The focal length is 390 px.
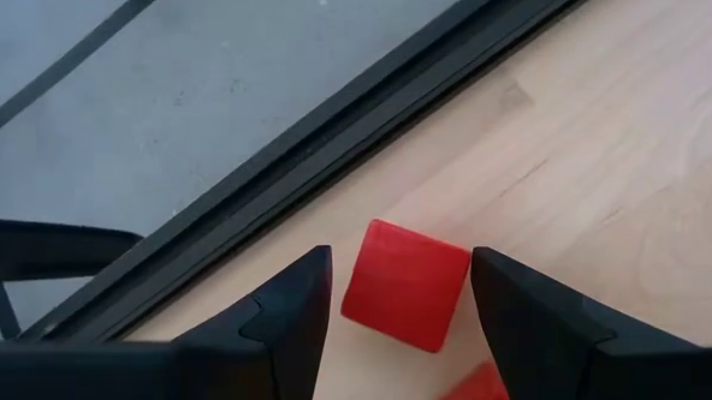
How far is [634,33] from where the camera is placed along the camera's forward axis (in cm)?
12.4

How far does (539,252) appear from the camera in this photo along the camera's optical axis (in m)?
0.123

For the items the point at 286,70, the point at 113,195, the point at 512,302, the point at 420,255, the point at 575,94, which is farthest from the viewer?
the point at 113,195

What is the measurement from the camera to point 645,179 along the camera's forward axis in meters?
0.118

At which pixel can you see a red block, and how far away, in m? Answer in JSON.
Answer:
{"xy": [405, 282], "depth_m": 0.103}

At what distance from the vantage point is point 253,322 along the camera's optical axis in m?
0.065

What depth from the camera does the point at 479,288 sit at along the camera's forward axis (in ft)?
0.328

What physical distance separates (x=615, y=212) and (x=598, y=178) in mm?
12

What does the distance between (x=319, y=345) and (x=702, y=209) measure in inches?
4.72

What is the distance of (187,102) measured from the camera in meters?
0.908

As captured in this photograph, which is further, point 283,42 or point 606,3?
point 283,42

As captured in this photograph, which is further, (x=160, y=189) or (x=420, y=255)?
(x=160, y=189)

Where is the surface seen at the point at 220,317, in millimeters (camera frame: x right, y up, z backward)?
(-23, -20, -68)

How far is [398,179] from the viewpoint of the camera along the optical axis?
0.450 feet

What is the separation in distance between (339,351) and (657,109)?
131mm

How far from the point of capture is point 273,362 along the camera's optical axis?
0.061 meters

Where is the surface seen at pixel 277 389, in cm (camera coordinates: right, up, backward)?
(-1.3, -3.1, -6.3)

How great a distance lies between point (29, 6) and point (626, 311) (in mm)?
1525
